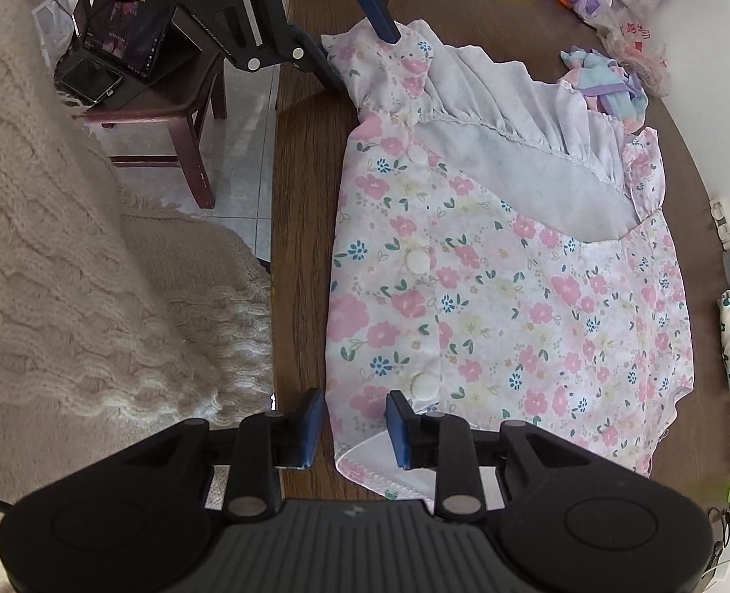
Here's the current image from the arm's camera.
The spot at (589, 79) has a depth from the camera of 32.1cm.
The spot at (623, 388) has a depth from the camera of 22.0cm.
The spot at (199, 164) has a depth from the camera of 69.3cm.
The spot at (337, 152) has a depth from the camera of 20.6cm.
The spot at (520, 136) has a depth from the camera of 25.4cm.
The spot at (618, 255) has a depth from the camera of 23.8cm.
